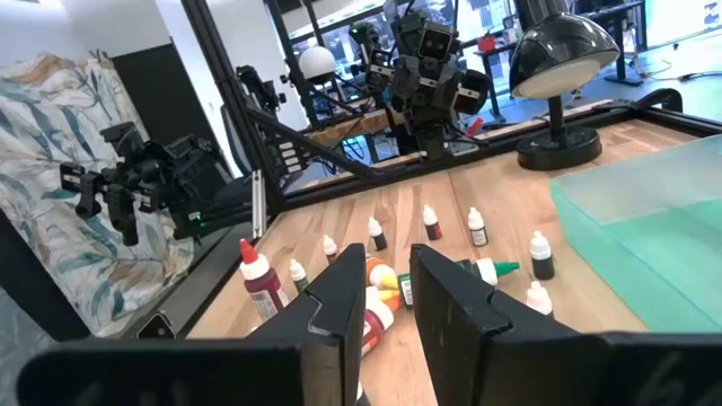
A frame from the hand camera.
Horizontally, the small bottle at (x=543, y=263) is offset from the gripper to the right.
Only counting the approach direction, the small bottle at (x=543, y=263) is forward of the fingertip plane by 21.3 centimeters.
